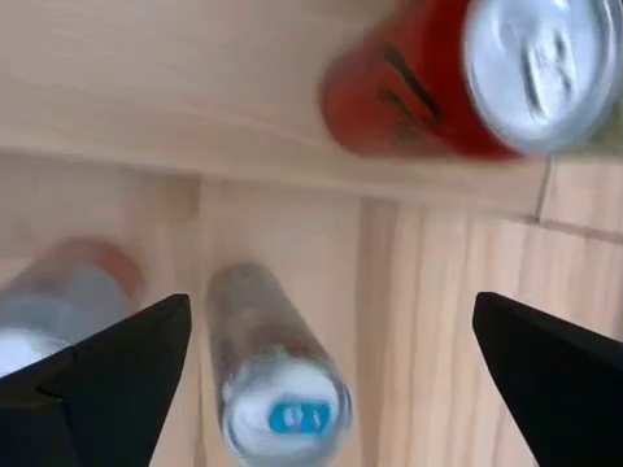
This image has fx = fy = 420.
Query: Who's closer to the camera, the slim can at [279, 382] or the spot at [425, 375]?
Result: The slim can at [279, 382]
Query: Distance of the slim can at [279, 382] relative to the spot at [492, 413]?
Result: 29.0 cm
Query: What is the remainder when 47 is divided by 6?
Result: Five
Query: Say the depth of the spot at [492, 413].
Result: 36.7 cm
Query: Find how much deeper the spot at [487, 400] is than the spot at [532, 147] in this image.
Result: 23.4 cm
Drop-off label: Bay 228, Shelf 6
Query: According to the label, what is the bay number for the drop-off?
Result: Bay 228
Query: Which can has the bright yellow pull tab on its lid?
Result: No can has a bright yellow pull tab; the brightly coloured tab in view is blue.
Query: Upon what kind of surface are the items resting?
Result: A light wood-grain surface
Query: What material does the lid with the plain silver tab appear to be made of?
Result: Metal
